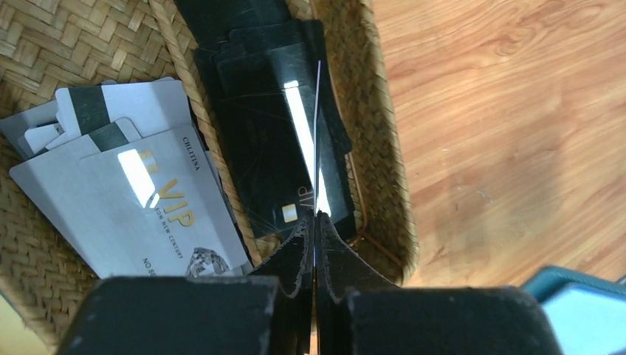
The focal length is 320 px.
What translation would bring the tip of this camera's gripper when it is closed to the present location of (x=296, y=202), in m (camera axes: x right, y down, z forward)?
(-0.013, -0.004, 0.051)

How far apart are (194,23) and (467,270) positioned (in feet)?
1.00

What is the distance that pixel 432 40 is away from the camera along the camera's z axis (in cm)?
22.6

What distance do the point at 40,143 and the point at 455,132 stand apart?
0.26m

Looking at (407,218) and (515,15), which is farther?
(515,15)

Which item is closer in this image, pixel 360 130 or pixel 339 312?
pixel 339 312

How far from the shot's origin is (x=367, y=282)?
0.07 metres

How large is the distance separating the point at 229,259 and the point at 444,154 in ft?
0.60

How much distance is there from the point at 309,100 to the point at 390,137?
0.06 meters

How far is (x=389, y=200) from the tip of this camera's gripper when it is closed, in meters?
0.06

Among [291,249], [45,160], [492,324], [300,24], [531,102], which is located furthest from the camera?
[531,102]

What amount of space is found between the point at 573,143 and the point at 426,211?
0.619ft

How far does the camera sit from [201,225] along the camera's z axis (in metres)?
0.17

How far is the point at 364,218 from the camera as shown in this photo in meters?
0.22

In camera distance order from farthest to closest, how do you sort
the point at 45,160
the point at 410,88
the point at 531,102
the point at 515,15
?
the point at 531,102 > the point at 515,15 > the point at 410,88 > the point at 45,160

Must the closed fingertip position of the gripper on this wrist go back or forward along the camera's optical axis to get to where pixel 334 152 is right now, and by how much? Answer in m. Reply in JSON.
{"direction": "forward", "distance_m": 0.052}

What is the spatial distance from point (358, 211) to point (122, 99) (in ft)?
0.50

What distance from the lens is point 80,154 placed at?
146 mm

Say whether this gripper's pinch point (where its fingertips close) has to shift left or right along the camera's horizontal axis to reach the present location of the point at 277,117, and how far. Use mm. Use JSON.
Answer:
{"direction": "left", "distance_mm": 22}

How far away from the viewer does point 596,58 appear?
300 millimetres

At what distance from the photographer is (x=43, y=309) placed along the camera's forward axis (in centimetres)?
12.4

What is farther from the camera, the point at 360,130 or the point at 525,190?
the point at 525,190

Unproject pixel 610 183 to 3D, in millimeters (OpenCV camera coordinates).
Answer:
(341, 4, 368)

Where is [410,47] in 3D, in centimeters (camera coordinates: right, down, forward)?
(6.4, -9.2, 22.0)

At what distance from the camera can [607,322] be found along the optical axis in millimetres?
183

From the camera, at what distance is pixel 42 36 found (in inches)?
5.66

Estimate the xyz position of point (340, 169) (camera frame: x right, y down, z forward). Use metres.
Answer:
(0.014, -0.007, 0.206)
